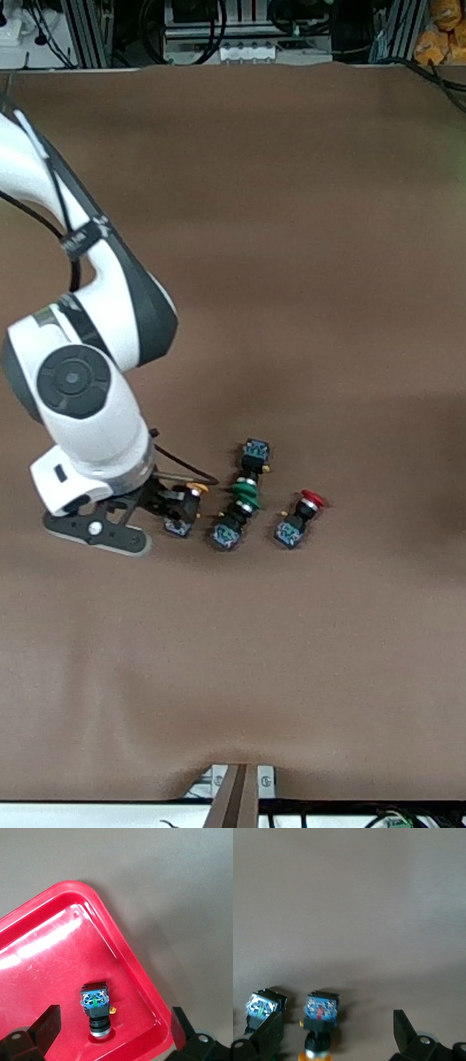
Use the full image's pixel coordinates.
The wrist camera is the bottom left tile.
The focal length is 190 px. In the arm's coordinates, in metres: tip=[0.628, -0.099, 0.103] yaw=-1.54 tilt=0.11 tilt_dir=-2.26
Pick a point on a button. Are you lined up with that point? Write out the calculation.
Button: at (96, 1008)
Where the gripper would land: (114, 978)
Offset right in the image ≈ -0.026 m
Offset up in the image ≈ -0.029 m
Image right, in the arm's axes = (cos(yaw), sin(yaw)) = (cos(-1.54), sin(-1.54)) = (0.031, -1.000)
Image up, in the arm's axes = (-sin(yaw), cos(yaw)) = (1.000, 0.031)
Move = offset right · image right + offset up · image up = -0.026 · (0.031, -1.000) + (-0.029) · (1.000, 0.031) = (-0.030, 0.025) m
New position = tip + move = (0.628, -0.099) + (-0.030, 0.025) = (0.598, -0.074) m
Distance to move = √((-0.030)² + 0.025²) = 0.039 m
Lined up (within 0.02 m)? 0.039 ≥ 0.02, so no
